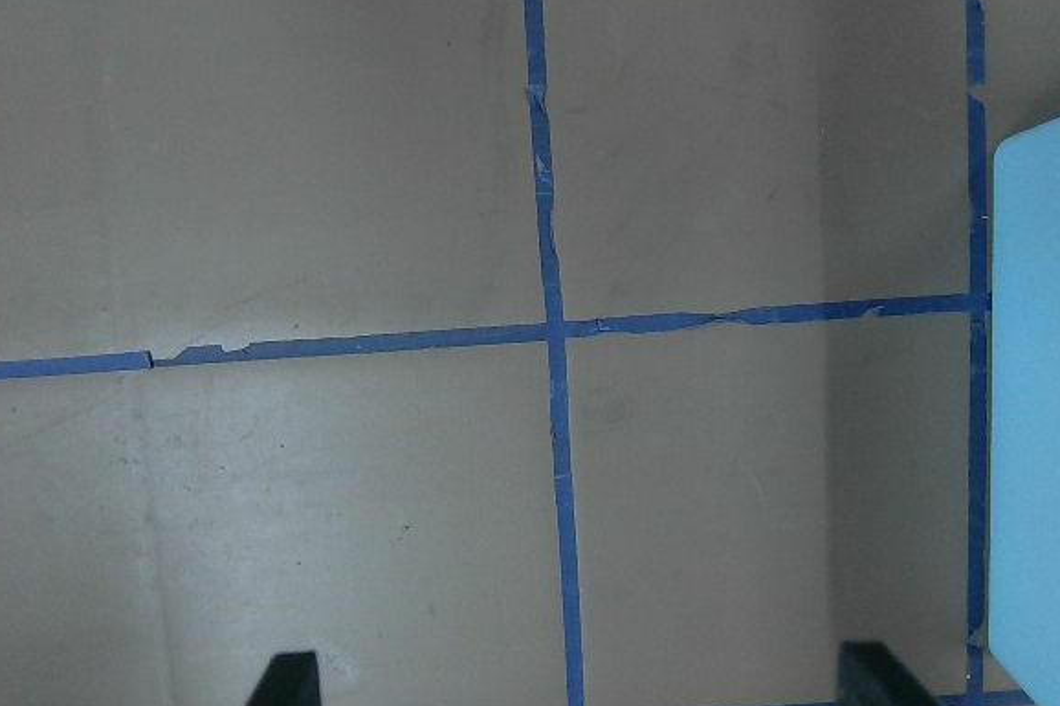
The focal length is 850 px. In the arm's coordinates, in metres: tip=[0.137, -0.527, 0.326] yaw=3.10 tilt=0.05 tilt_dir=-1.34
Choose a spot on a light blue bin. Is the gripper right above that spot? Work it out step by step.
Light blue bin: at (1042, 327)
Going straight down, the gripper lands at: (541, 424)
Error right in the image ~ 0.255 m
Error up in the image ~ 0.052 m
Image right, in the arm's axes = (cos(yaw), sin(yaw)) = (cos(3.10), sin(3.10)) = (-0.999, 0.042)
Image up, in the arm's axes = (-sin(yaw), cos(yaw)) = (-0.042, -0.999)
Move = error right * image right + error up * image up = 0.255 * (-0.999, 0.042) + 0.052 * (-0.042, -0.999) = (-0.257, -0.041) m
Goal = tip + move = (0.137, -0.527) + (-0.257, -0.041) = (-0.120, -0.568) m
Length of the move = sqrt((-0.257)**2 + (-0.041)**2) = 0.260 m
Lined up (within 0.02 m)? 0.260 >= 0.02, so no
